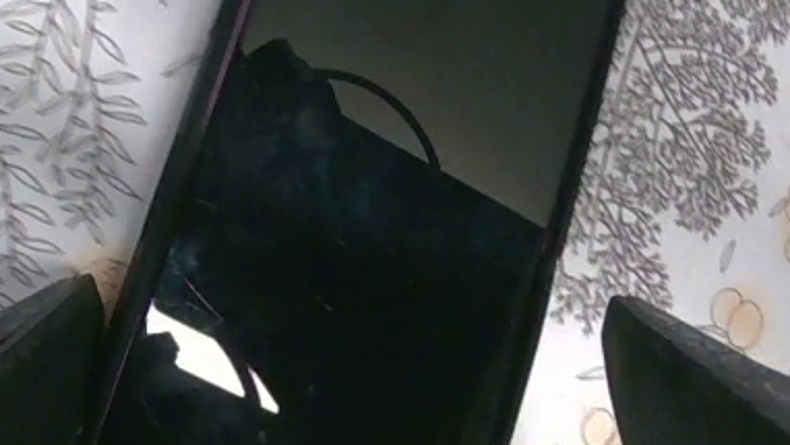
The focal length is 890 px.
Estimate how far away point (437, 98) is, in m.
0.17
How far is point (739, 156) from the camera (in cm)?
20.1
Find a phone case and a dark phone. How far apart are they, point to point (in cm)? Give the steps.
Phone case: pixel (495, 423), depth ≈ 17.1 cm
Dark phone: pixel (323, 334), depth ≈ 15.7 cm
Offset across the image ≈ 3.8 cm
Depth offset = 17.1 - 15.7 = 1.4 cm
Total distance = sqrt(offset across the image^2 + depth offset^2) = sqrt(3.8^2 + 1.4^2) = 4.0 cm
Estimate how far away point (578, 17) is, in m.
0.18
